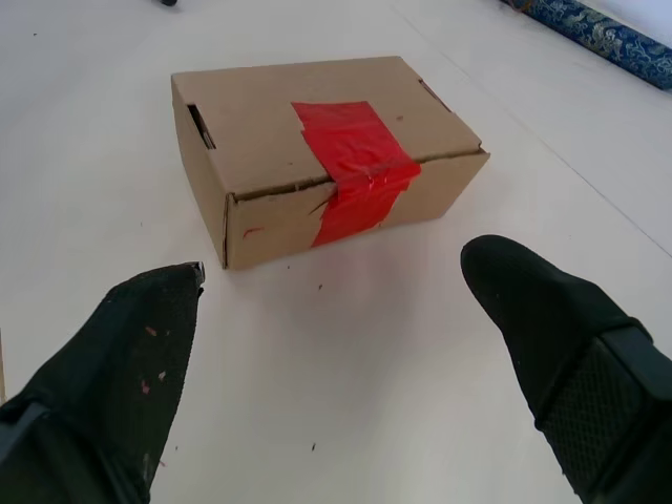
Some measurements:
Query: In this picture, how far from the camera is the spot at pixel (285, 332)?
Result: Approx. 18.6 cm
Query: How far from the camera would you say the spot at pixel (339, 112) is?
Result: Approx. 19.7 cm
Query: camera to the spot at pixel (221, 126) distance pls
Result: Approx. 17.5 cm
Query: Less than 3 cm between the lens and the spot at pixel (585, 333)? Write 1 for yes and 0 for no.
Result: 0
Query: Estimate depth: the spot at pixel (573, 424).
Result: Approx. 6.5 cm
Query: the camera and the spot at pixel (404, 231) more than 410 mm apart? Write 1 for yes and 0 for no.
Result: 0
